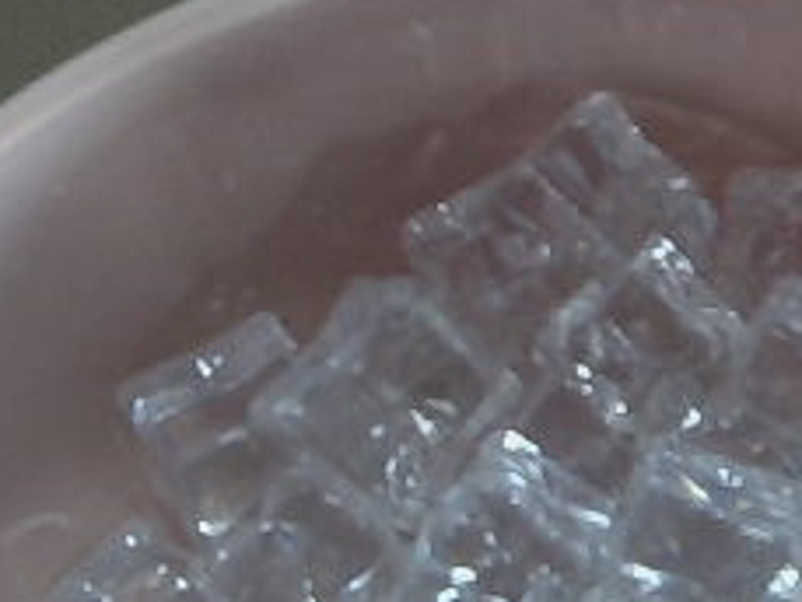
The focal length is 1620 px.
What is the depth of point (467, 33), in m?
0.165
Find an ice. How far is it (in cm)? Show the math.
Position in the image: (183, 407)
Endpoints: (192, 354), (260, 484)
Size in the image = sqrt((260 - 192)**2 + (484 - 354)**2) = 147 px
True size ~ 1.9 cm
Distance = focal length * true size / size in the image = 1620 * 1.9 / 147 = 20.9 cm
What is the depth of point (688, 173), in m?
0.205
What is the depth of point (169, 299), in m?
0.206
